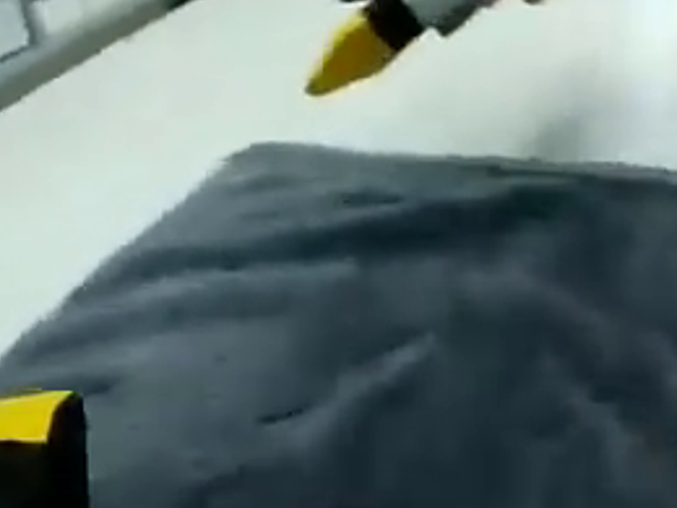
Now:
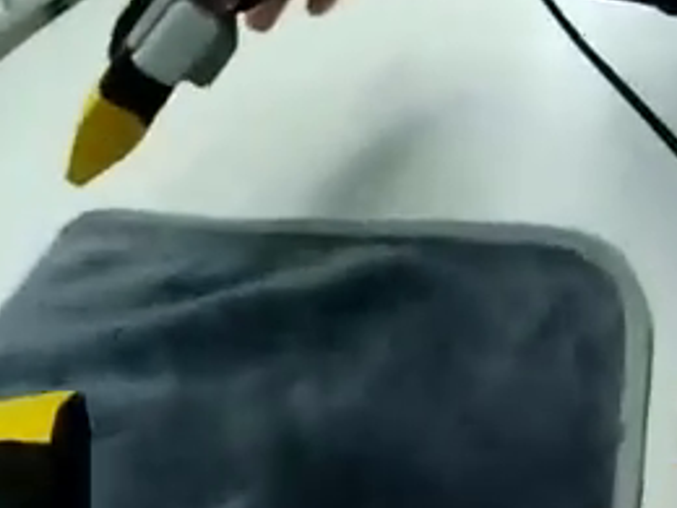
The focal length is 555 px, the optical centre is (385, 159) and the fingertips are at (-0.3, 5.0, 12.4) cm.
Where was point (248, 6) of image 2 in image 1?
out of view
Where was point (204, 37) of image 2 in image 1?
out of view
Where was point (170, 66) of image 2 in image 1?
[429, 11]
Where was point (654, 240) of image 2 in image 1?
out of view
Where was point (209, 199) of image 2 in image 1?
[385, 136]
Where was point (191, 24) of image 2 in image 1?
out of view
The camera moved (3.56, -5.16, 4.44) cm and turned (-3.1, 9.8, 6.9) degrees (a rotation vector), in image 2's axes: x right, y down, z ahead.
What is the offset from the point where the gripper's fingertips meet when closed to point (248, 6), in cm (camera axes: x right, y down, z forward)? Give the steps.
Match in image 1: out of view, so can't triangulate
Depth by eye ≈ 21.5 cm
Right of the camera ≈ -5.6 cm
Down from the camera ≈ -6.2 cm
From the fingertips = (right, down, depth) - fingertips = (-5.6, -6.2, 21.5) - (-0.3, 5.0, 12.4) = (-5.3, -11.2, 9.1) cm
Between the fingers? no
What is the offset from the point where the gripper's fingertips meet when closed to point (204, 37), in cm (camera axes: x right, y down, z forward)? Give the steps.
Match in image 1: out of view, so can't triangulate
Depth by eye ≈ 20.0 cm
Right of the camera ≈ -6.9 cm
Down from the camera ≈ -4.7 cm
From the fingertips = (right, down, depth) - fingertips = (-6.9, -4.7, 20.0) - (-0.3, 5.0, 12.4) = (-6.6, -9.7, 7.6) cm
Between the fingers? no
